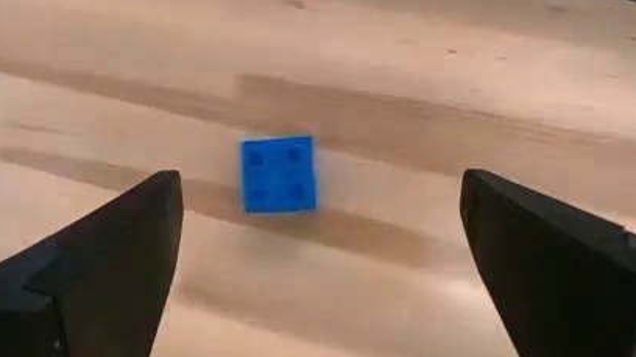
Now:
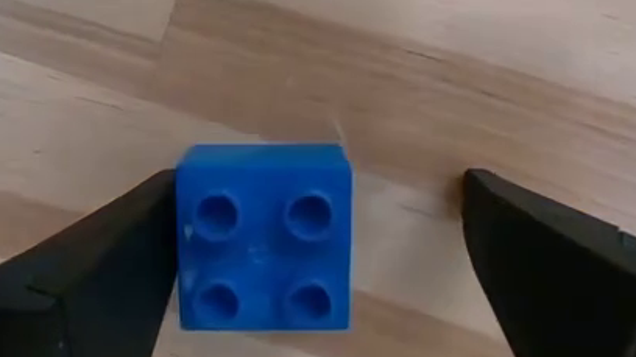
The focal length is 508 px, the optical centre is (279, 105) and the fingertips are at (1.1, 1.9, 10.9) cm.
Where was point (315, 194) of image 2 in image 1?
[296, 147]
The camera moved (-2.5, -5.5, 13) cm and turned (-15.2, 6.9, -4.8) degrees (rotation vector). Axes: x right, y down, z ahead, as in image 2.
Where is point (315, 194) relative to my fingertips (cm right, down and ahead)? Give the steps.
In image 1: (296, 147)
Lens distortion: small
With the camera's turn undone = (296, 147) rotated by (15.2, -6.9, 4.8) degrees = (236, 10)
Parallax in y = 10 - 194 = -184 px
Pixels from centre = 10 - 105 = -95 px
Depth = (focal length * move down - pixels from centre * move ahead) / parallax = (508 * (-5.5) - (-95) * 13) / (-184) = (-2794 - (-1235)) / (-184) = -1559 / (-184) = 8.5 cm
Right of the camera = (x - centre x) * depth / focal length = (315 - 279) * 8.5 / 508 = 0.6 cm
Down from the camera = (y - centre y) * depth / focal length = (194 - 105) * 8.5 / 508 = 1.5 cm
Offset = (right, down, depth) - fingertips = (0.6, 1.5, 8.5) - (1.1, 1.9, 10.9) = (-0.5, -0.4, -2.4) cm
Is that point where the fingertips would close? maybe
